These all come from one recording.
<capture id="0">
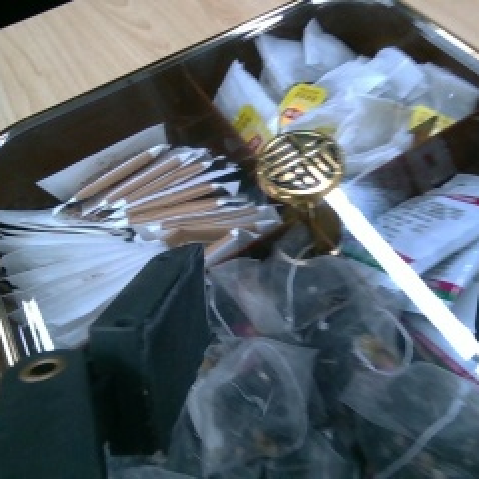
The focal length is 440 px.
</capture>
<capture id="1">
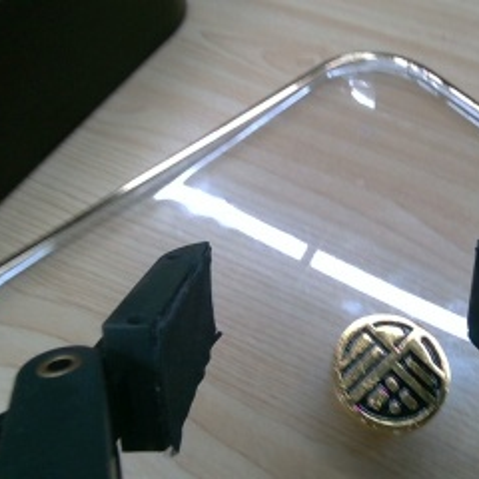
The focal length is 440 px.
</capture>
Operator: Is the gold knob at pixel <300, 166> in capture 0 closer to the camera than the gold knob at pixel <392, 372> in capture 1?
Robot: no
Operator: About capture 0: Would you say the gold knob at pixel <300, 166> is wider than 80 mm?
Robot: no
